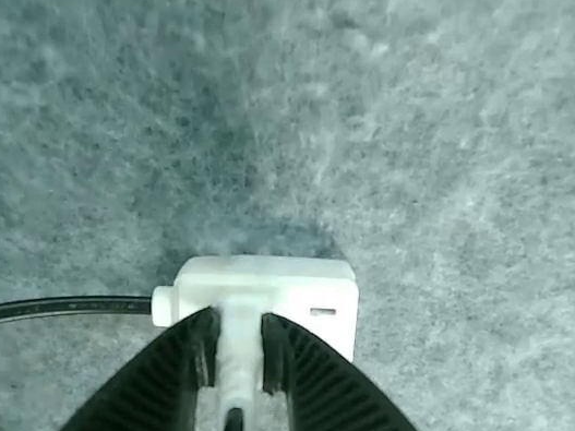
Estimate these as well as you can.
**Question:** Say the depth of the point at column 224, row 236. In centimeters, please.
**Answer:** Depth: 11.9 centimeters.

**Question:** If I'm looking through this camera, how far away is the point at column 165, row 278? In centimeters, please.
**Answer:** Maybe 12.3 centimeters.

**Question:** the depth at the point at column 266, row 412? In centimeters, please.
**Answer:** The depth is 13.8 centimeters.

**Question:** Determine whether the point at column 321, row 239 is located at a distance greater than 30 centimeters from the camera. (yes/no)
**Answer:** no

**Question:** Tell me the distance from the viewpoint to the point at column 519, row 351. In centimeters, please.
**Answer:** Its depth is about 13.1 centimeters.

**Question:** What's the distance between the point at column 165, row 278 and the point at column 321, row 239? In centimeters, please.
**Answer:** I'd say 4.0 centimeters.

